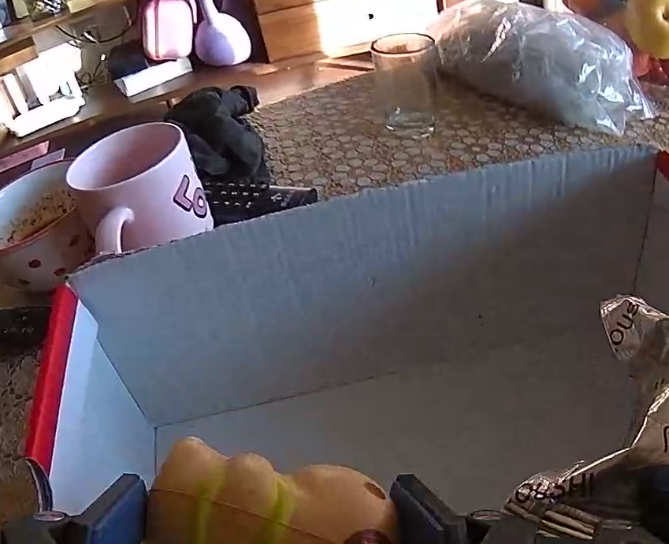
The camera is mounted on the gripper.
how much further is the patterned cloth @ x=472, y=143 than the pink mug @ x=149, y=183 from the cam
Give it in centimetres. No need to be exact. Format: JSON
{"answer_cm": 14}

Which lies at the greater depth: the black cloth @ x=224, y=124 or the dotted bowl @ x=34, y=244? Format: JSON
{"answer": "black cloth"}

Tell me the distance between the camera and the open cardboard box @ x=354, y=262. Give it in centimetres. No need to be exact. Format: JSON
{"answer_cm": 26}

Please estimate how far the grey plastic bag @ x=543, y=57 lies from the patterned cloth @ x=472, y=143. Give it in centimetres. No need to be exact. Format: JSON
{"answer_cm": 10}

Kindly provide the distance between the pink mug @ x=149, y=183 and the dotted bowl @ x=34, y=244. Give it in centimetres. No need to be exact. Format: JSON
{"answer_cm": 10}

